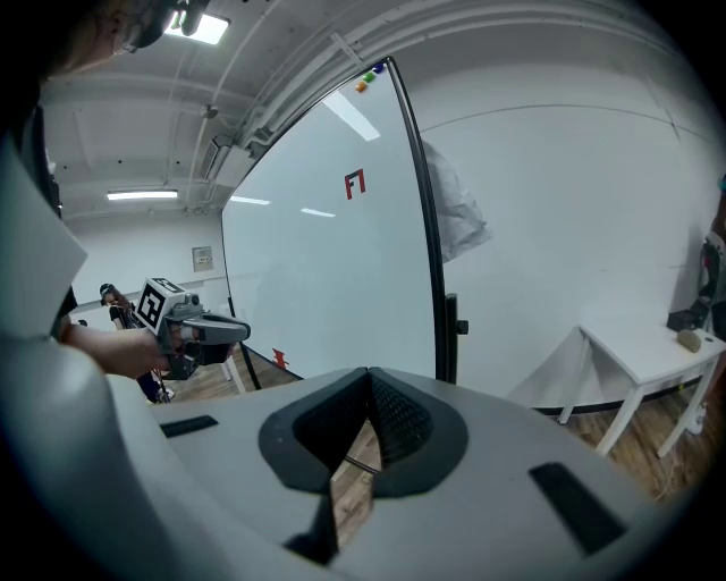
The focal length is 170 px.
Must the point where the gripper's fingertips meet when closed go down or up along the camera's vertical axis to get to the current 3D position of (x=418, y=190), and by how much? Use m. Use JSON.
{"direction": "up", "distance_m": 0.222}

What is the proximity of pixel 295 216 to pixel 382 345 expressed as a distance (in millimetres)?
421

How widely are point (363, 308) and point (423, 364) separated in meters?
0.174

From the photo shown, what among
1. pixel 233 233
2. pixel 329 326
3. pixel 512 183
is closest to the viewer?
pixel 329 326

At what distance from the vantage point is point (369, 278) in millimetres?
355

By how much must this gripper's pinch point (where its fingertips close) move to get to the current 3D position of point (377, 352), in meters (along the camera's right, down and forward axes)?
(0.031, 0.097, 0.268)

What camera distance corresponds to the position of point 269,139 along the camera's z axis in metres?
1.507

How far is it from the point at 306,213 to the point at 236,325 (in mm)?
328

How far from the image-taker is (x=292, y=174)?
438mm

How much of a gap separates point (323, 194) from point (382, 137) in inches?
7.36

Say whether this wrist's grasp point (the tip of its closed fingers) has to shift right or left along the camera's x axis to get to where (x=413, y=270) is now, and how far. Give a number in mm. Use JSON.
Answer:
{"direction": "right", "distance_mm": 92}

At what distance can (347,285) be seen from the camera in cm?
38.8

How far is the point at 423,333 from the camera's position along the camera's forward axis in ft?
1.013

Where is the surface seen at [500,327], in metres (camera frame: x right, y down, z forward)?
(0.655, 0.200, 0.698)

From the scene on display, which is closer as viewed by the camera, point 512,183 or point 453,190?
point 453,190

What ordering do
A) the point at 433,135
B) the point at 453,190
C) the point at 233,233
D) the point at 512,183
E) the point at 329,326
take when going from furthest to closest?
the point at 233,233 → the point at 433,135 → the point at 512,183 → the point at 329,326 → the point at 453,190

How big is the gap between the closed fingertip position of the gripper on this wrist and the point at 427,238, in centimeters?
24.3

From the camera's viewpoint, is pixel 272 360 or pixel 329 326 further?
pixel 272 360

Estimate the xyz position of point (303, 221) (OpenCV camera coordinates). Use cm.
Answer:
(-17.2, -17.7, 43.6)

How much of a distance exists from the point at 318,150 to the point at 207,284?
4734mm

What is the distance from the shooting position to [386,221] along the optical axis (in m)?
0.312

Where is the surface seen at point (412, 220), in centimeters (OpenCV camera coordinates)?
(8.1, -11.6, 28.6)

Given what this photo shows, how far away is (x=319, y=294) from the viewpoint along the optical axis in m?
0.447

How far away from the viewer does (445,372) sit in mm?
288

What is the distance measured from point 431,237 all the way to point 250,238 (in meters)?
0.729

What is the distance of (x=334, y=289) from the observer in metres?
0.415
